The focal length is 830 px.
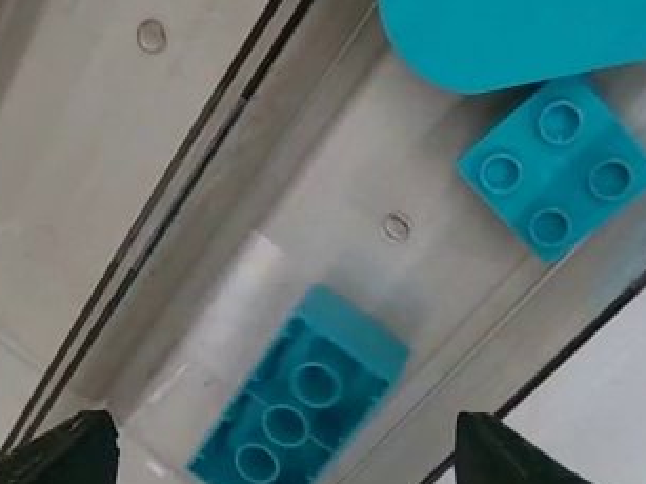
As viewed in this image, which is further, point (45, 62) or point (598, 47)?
point (45, 62)

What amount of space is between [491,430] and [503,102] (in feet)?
0.309

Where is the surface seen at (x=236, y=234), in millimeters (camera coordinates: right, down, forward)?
(-24, -2, 229)

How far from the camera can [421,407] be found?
0.748ft

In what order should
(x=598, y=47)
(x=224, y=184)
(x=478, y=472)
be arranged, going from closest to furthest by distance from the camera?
(x=478, y=472)
(x=598, y=47)
(x=224, y=184)

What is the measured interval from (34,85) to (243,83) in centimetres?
6.3

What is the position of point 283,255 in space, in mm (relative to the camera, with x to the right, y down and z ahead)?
(-11, 4, 226)

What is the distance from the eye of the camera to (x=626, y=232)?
198 millimetres

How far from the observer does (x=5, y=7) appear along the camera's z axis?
229 mm

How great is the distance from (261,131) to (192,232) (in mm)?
36

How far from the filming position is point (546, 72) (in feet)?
0.531

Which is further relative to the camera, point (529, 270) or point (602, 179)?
point (529, 270)

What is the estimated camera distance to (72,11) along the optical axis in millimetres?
224

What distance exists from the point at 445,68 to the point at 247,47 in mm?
64

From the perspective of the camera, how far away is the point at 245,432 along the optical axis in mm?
217

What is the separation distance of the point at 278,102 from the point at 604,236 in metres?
0.087

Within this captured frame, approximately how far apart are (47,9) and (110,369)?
4.16 inches

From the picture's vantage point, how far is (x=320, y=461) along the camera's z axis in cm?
21.3

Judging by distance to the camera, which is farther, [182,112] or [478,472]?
[182,112]

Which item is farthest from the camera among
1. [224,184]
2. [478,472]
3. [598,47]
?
[224,184]

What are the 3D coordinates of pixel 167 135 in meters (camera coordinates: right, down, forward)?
(-0.042, -0.028, 0.226)

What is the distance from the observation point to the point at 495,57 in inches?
6.46

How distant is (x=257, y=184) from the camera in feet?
0.730
